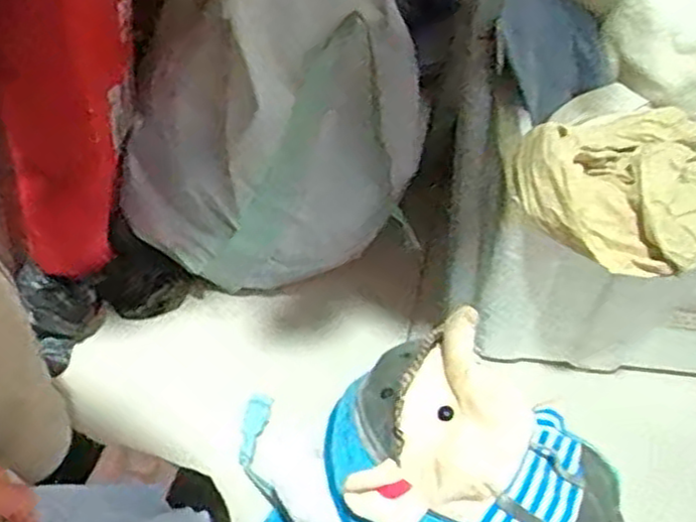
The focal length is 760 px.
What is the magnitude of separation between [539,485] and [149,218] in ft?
1.575

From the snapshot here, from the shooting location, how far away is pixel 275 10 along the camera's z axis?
0.706 meters

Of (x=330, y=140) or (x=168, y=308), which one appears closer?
(x=330, y=140)

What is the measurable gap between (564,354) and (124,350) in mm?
481

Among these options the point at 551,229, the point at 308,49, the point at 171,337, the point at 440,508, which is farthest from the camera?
the point at 171,337

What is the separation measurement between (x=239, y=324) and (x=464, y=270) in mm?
265

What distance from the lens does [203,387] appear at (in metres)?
0.821

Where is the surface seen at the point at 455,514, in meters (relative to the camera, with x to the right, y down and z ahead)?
(0.081, 0.191, 0.571)

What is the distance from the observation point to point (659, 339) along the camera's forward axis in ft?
2.647

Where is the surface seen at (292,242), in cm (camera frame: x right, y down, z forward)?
(-5.8, -1.9, 78.9)

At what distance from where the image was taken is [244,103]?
722 millimetres

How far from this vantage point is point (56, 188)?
804mm

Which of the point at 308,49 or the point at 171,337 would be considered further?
the point at 171,337

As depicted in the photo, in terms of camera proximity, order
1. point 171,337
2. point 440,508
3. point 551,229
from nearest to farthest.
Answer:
point 440,508 < point 551,229 < point 171,337

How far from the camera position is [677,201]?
0.651m

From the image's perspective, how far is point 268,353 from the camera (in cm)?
84.6

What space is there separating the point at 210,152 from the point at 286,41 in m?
0.134

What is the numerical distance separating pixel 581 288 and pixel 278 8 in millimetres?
400

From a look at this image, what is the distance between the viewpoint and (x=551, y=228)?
0.645 m

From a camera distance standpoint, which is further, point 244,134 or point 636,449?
point 636,449

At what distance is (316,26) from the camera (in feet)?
2.335

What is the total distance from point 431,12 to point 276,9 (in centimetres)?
15.5

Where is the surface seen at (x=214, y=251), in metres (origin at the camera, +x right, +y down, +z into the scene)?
(-0.142, -0.010, 0.806)
